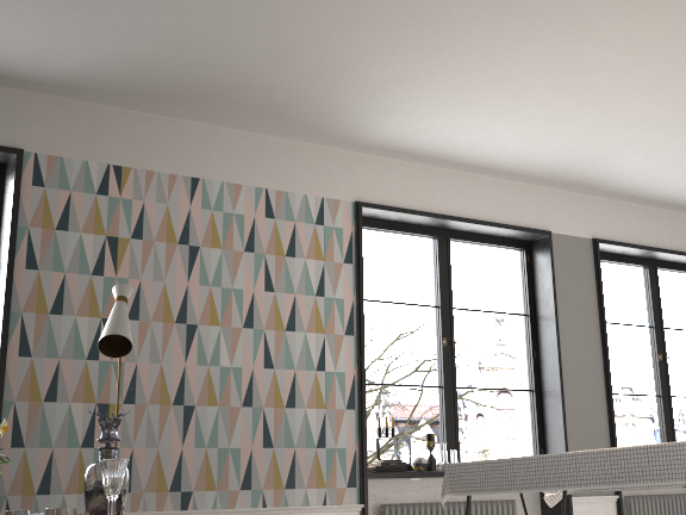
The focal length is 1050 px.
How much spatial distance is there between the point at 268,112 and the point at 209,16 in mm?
1393

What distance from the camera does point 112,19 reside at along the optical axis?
17.8 feet

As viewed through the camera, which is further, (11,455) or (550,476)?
(11,455)

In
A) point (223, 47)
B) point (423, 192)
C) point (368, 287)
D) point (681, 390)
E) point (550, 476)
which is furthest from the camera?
point (681, 390)

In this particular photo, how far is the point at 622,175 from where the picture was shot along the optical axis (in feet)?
26.8

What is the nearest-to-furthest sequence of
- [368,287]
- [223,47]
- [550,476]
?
1. [550,476]
2. [223,47]
3. [368,287]

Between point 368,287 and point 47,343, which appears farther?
point 368,287

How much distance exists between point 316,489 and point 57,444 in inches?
65.1

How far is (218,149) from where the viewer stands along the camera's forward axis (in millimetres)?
6944

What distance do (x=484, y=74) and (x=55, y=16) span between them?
2424 millimetres

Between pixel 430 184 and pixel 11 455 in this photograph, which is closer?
pixel 11 455

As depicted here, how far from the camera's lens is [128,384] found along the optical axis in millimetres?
6322

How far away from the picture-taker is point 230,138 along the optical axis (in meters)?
7.01

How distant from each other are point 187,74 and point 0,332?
5.77ft

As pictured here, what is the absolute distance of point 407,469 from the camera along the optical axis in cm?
743

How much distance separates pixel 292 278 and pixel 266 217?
0.44 metres

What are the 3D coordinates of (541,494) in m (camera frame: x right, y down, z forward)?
(1.51, 1.79, 8.09)

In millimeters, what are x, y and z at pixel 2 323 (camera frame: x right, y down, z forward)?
(-1856, 353, 5990)

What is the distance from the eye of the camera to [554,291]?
26.9ft

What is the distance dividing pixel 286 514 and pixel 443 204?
253 cm

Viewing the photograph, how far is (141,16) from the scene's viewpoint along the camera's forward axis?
5399 mm

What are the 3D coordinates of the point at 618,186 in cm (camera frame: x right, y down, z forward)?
(225, -57, 844)

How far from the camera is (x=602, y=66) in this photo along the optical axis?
6.06 m
